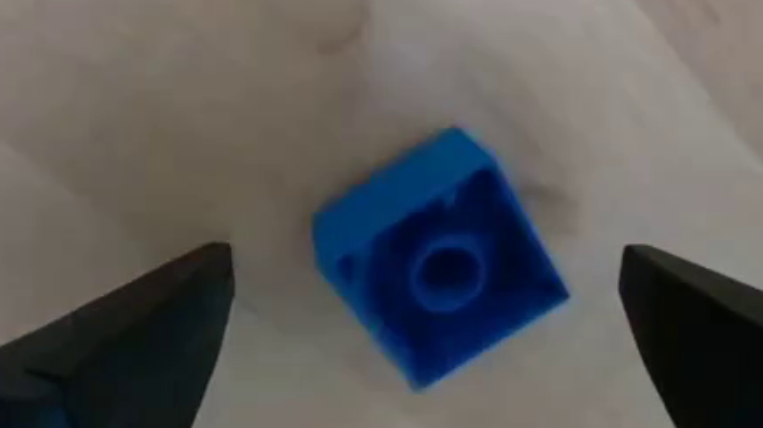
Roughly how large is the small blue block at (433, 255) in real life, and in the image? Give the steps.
Real span ≈ 3.6 cm
Opposite edges: (380, 170), (490, 345)
Span in the image = √((490 − 380)² + (345 − 170)²) = 207 px
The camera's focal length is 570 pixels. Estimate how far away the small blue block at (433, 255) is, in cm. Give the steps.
Distance from the camera = focal length × real span / span in the image = 570 × 3.6 / 207 = 9.9 cm
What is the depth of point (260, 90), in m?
0.10
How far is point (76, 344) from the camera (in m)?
0.07
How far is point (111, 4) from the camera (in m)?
0.09
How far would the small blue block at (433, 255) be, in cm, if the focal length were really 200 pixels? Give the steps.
Distance from the camera = focal length × real span / span in the image = 200 × 3.6 / 207 = 3.5 cm
